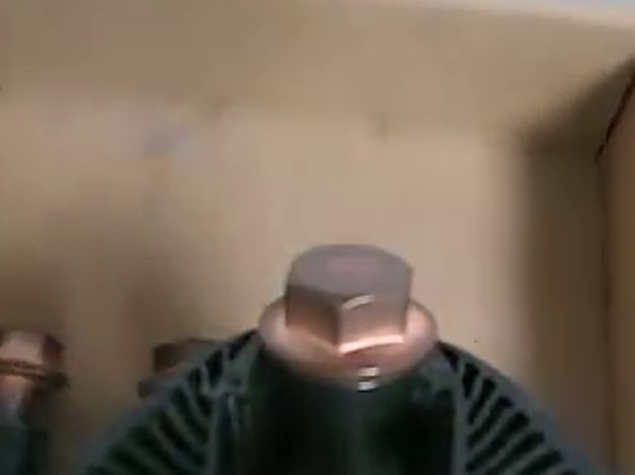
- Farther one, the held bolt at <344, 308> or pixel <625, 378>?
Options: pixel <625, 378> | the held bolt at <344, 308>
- pixel <625, 378>
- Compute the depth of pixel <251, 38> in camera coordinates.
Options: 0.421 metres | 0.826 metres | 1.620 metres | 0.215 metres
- 0.215 metres
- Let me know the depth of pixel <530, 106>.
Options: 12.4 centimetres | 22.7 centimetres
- 22.7 centimetres
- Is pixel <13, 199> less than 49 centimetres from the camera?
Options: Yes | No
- Yes
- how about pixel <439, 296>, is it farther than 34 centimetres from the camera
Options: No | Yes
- No
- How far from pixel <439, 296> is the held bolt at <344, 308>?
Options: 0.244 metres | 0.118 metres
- 0.118 metres
